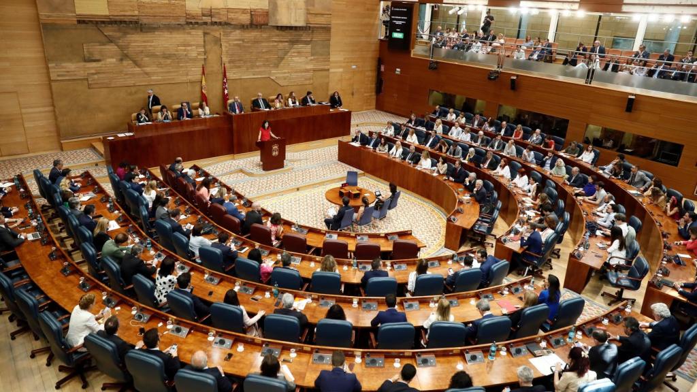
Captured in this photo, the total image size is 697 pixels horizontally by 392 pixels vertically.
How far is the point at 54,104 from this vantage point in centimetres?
1527

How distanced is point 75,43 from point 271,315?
13231 mm

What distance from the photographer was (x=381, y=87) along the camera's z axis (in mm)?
24391

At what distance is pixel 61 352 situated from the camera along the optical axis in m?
6.16

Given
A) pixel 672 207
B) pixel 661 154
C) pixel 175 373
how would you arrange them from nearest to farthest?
1. pixel 175 373
2. pixel 672 207
3. pixel 661 154

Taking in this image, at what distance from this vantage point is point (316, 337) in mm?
6418

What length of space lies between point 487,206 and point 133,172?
899 cm

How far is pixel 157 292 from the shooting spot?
7227 millimetres

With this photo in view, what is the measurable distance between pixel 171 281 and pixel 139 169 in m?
7.40

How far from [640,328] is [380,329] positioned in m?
3.81

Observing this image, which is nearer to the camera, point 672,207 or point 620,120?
point 672,207

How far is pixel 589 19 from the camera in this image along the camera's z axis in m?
22.0

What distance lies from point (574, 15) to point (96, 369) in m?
24.0

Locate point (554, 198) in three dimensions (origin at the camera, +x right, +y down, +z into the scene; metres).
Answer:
(5.32, 0.06, 12.16)

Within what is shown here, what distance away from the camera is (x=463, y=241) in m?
11.6

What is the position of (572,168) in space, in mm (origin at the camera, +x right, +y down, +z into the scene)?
(6542, -807, 13766)

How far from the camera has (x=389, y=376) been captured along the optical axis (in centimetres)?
579

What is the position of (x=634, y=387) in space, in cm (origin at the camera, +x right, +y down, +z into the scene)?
(389, 261, 640)

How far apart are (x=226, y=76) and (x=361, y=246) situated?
12.0m

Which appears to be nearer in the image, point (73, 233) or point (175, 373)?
point (175, 373)

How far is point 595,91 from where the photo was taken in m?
16.1

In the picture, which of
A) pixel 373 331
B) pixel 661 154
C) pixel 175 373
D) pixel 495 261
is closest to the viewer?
pixel 175 373

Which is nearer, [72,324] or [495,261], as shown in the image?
[72,324]
